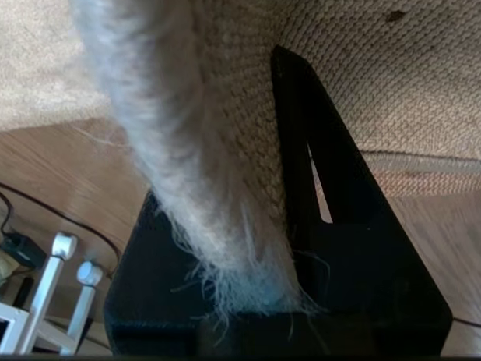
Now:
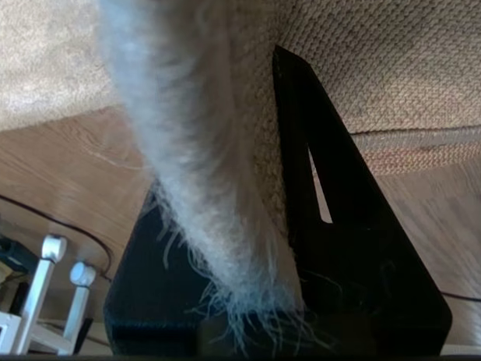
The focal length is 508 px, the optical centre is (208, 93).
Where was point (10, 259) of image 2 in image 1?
[19, 253]
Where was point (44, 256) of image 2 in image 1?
[54, 254]
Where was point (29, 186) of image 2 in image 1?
[47, 183]
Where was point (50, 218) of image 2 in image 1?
[62, 216]
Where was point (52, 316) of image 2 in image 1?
[58, 314]
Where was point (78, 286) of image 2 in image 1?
[85, 285]
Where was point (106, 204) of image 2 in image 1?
[121, 206]
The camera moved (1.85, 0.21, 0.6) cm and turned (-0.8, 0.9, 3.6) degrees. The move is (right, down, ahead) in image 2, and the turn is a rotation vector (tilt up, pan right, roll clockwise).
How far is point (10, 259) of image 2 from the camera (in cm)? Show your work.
In image 1: (19, 253)
Lens distortion: small
Without the rotation = (19, 253) rotated by (0.8, -0.9, -3.6) degrees = (21, 258)
Disparity in x = 21 - 10 = 11 px
Pixels from centre = 21 - 208 = -187 px
Depth = (focal length * move right - pixels from centre * move ahead) / disparity = (508 * 1.85 - (-187) * 0.6) / 11 = (939.8 - (-112.2)) / 11 = 1052 / 11 = 95.6 cm
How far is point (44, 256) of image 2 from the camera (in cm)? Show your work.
In image 1: (54, 254)
Lens distortion: small
Without the rotation = (54, 254) rotated by (0.8, -0.9, -3.6) degrees = (56, 257)
Disparity in x = 56 - 44 = 12 px
Pixels from centre = 56 - 208 = -152 px
Depth = (focal length * move right - pixels from centre * move ahead) / disparity = (508 * 1.85 - (-152) * 0.6) / 12 = (939.8 - (-91.2)) / 12 = 1031 / 12 = 85.9 cm
